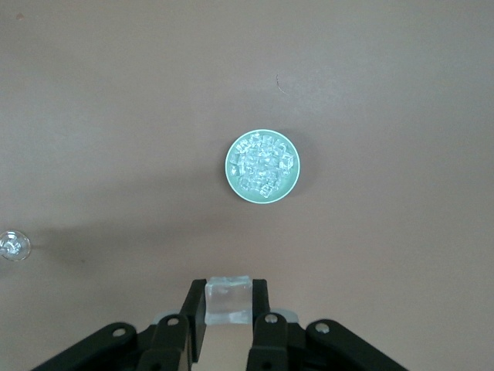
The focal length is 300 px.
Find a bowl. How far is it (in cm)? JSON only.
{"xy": [232, 172], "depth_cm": 55.4}
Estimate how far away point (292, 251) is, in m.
0.623
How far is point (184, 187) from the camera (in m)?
0.602
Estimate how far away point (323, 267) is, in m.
0.628
